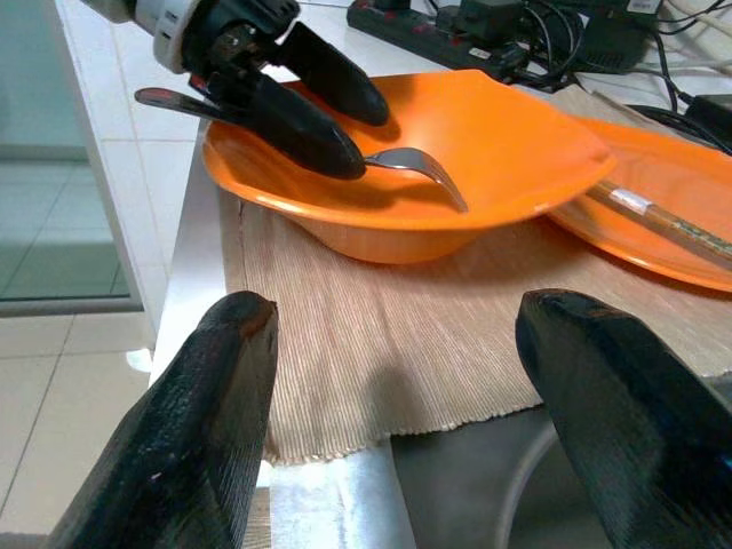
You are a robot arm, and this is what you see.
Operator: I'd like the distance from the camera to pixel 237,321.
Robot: Approximately 8.2 cm
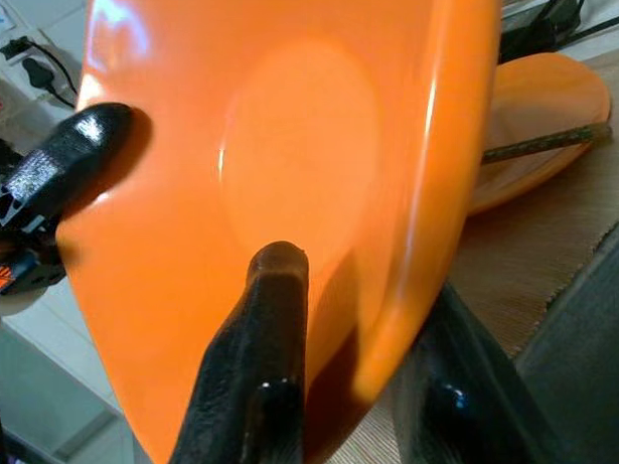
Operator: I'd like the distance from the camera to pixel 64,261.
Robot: Approximately 19.6 cm
